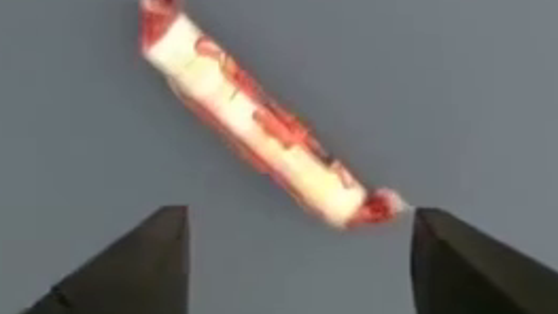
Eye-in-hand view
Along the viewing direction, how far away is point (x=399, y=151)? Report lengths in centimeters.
Its depth is about 17.5 cm.
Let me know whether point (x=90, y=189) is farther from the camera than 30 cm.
no
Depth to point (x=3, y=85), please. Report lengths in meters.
I'd estimate 0.148 m.
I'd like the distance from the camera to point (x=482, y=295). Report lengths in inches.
3.3 in from the camera.
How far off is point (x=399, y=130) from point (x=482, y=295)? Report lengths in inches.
Around 3.6 in.
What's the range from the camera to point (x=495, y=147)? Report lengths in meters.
0.180 m.
